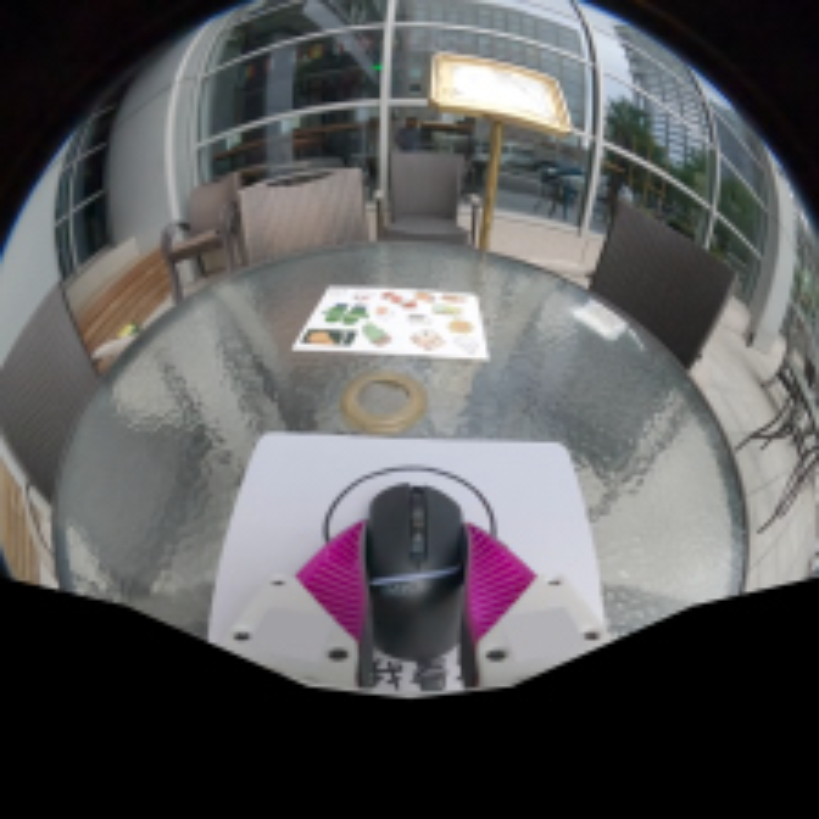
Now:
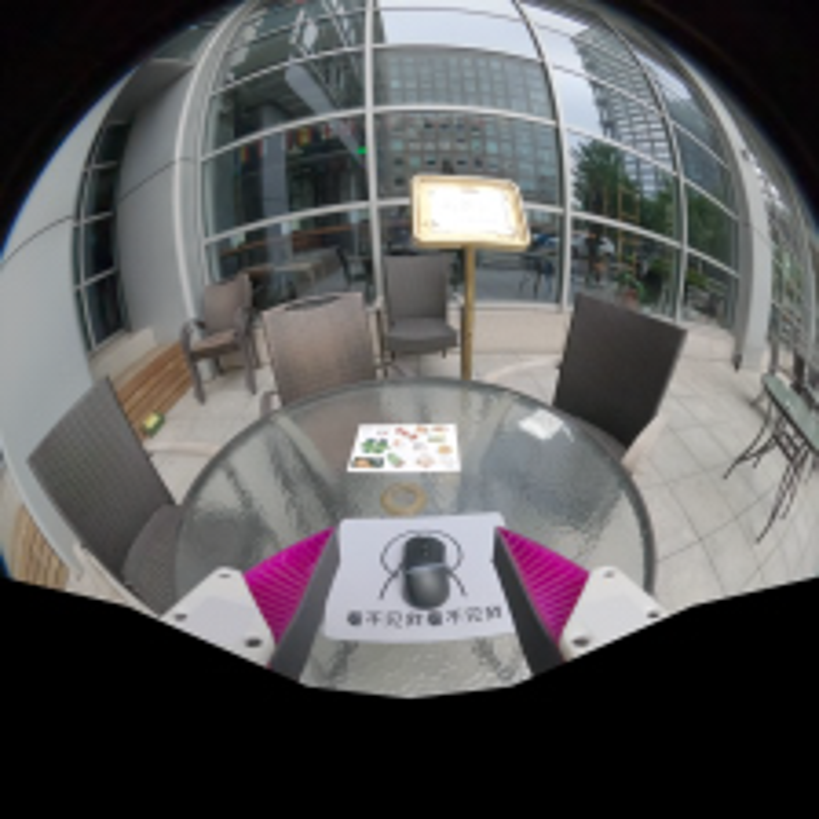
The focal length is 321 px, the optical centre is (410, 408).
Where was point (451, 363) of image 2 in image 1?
hidden
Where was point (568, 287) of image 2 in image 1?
[590, 214]
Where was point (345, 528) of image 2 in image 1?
[267, 450]
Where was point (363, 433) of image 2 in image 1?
[332, 296]
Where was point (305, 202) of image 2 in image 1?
[310, 105]
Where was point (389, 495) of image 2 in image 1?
[358, 391]
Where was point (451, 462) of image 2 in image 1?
[472, 345]
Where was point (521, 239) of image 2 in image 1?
[560, 124]
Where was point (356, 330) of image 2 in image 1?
[349, 208]
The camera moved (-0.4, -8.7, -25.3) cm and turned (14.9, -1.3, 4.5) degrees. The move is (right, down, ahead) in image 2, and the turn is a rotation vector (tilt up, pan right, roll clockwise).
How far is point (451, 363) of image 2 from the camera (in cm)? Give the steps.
Same point in image 1: hidden, so can't triangulate
Depth by eye: about 283.5 cm
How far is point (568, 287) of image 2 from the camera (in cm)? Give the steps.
Same point in image 1: (590, 214)
Lens distortion: too large to triangulate
Depth by eye: about 279.8 cm
